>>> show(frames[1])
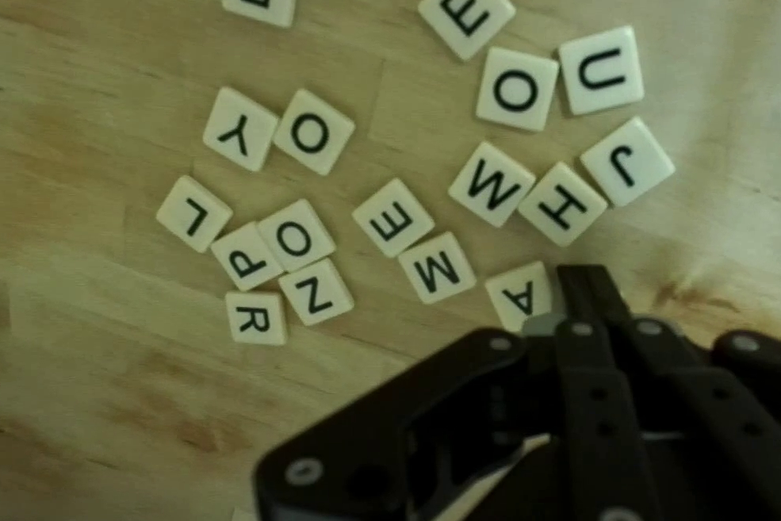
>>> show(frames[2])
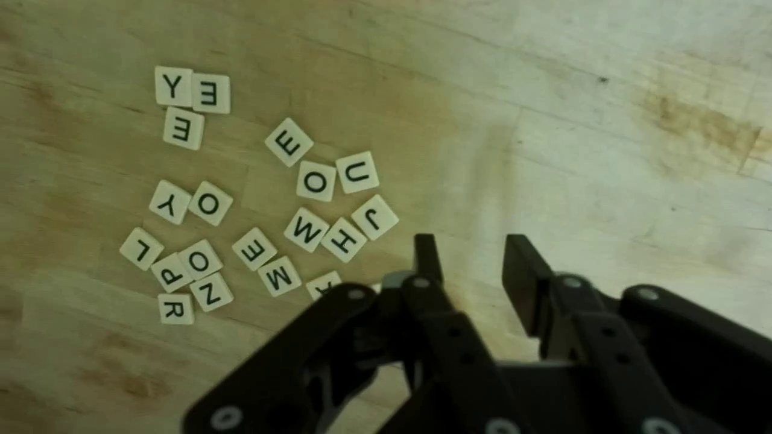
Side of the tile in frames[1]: right.
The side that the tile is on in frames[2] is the left.
